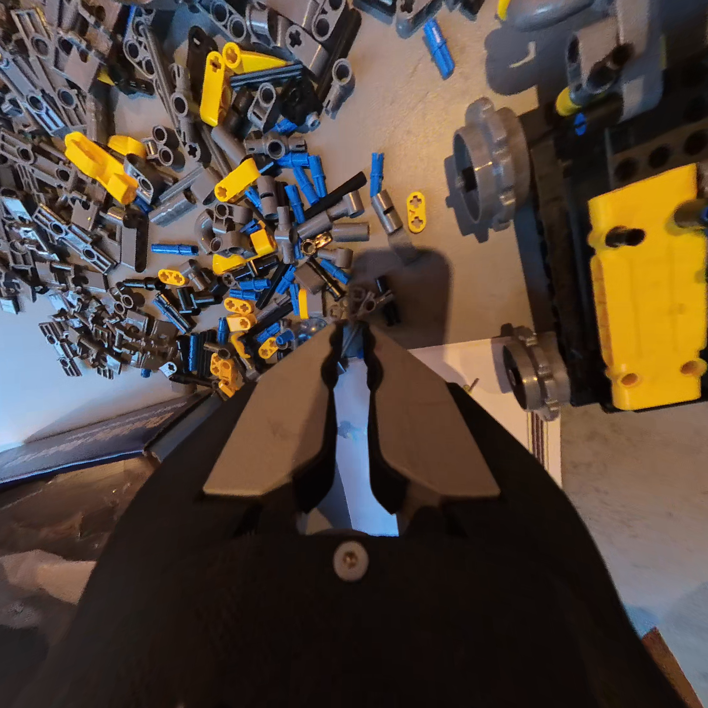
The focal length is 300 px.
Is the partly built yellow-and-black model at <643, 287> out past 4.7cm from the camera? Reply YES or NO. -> YES
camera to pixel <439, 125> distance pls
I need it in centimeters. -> Around 12cm.
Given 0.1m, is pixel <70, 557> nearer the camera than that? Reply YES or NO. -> NO
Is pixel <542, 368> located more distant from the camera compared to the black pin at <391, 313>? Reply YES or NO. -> NO
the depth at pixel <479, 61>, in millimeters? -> About 106mm.
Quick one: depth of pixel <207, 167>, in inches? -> It's roughly 5in from the lens.
